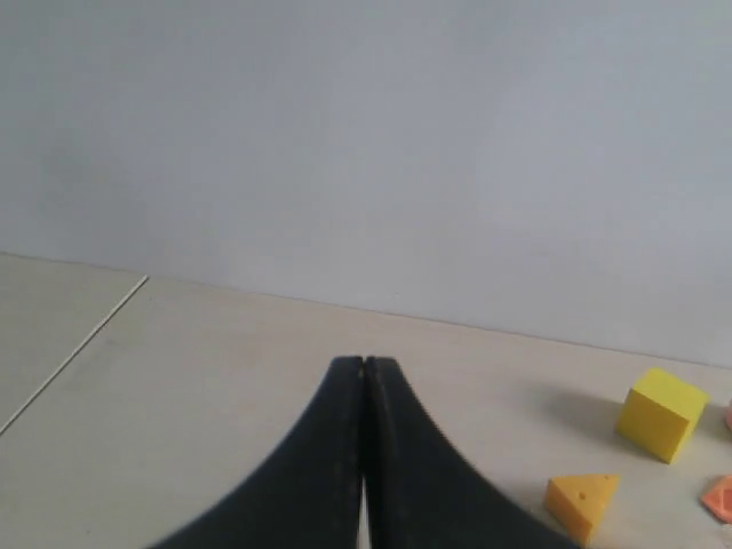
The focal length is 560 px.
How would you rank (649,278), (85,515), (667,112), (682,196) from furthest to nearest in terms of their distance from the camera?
(649,278)
(682,196)
(667,112)
(85,515)

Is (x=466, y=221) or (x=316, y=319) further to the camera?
(x=316, y=319)

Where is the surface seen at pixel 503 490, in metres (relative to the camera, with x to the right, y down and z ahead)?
(0.131, 0.225, 0.530)

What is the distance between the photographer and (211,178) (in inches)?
28.06

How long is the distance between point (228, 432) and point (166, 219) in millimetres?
319

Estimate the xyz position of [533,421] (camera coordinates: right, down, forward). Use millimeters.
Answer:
(185, 188, 617)

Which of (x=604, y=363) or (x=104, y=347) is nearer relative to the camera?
(x=104, y=347)

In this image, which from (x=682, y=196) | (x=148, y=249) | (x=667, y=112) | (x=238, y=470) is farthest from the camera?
(x=148, y=249)

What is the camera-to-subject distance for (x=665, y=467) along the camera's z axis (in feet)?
1.89

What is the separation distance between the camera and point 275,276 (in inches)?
30.35

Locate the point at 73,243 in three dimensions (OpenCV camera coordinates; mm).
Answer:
(-403, -8, 789)

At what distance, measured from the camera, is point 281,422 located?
57.8 cm

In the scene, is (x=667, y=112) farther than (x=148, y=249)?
No

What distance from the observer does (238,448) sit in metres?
0.54

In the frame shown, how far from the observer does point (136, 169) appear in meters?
0.72

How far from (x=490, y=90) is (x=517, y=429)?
366 millimetres

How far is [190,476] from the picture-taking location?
51.0 centimetres

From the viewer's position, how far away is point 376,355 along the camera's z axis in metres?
0.69

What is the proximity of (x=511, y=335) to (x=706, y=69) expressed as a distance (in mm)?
380

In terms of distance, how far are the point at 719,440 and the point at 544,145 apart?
37.4 cm

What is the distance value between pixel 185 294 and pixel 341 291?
0.21 m

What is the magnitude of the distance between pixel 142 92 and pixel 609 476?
0.64m

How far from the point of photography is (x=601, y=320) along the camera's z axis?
73.6 centimetres
